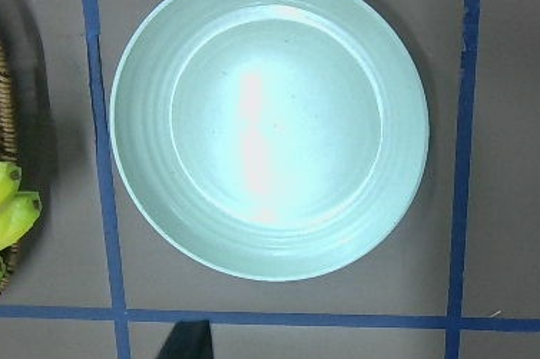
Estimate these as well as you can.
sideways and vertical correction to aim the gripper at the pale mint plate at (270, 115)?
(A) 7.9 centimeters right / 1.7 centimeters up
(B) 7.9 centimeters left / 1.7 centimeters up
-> (B) 7.9 centimeters left / 1.7 centimeters up
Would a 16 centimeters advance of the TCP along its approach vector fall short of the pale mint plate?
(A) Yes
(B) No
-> (A) Yes
